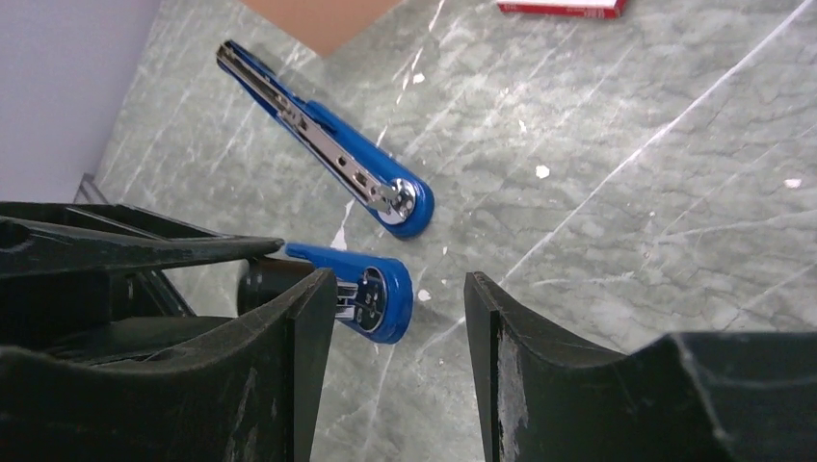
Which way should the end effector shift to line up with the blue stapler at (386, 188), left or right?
left
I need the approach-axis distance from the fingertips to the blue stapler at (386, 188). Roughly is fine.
0.09 m
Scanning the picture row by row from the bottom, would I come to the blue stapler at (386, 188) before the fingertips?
no
